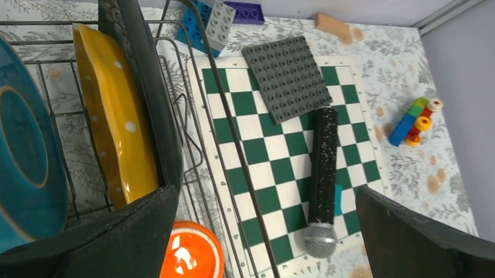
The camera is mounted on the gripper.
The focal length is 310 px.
[request] Starting from the middle of the photo, should the arm slide left or right to avoid the dark plate @ x=142, y=86?
[reply] right
[request] From the viewpoint of someone looking out from the camera, is the blue dotted plate @ x=5, y=158 on their left or right?
[reply] left
[request] If the dark plate @ x=142, y=86 gets towed away from the middle of the image, which side goes first, left or right?
[reply] left
